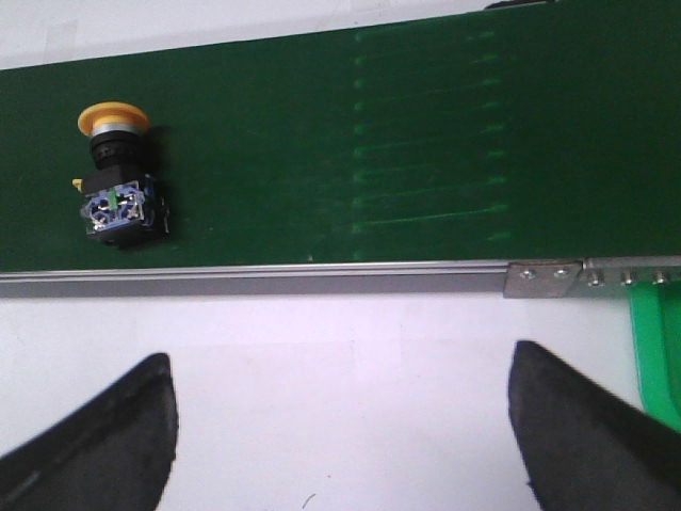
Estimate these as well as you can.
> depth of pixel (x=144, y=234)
302 mm
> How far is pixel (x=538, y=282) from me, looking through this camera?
285 mm
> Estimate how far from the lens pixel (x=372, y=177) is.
290 mm
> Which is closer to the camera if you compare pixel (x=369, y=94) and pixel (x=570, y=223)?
pixel (x=570, y=223)
